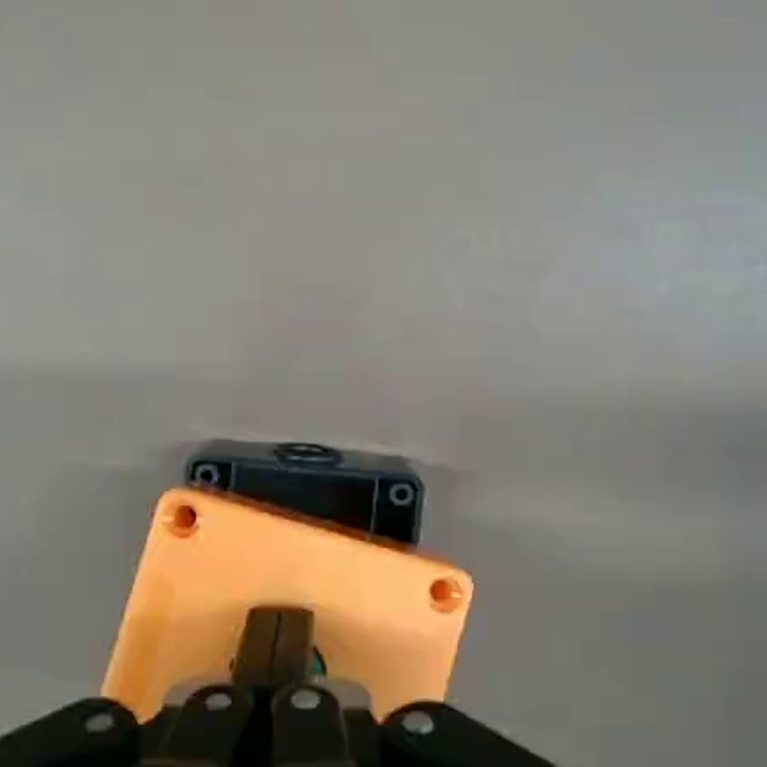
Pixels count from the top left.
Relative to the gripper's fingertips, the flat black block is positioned 3 mm right, 27 mm up and 47 mm forward.
